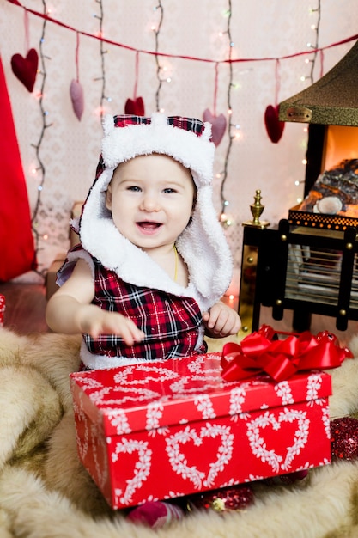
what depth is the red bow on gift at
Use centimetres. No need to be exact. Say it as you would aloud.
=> One hundred ten centimetres.
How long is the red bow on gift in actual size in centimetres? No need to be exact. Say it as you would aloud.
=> Fourteen centimetres.
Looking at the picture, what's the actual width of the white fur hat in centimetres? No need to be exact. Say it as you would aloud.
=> Seventeen centimetres.
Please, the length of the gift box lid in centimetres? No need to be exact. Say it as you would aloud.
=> Twenty-seven centimetres.
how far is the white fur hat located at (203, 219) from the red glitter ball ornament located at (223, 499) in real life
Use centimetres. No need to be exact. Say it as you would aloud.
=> Thirty-nine centimetres.
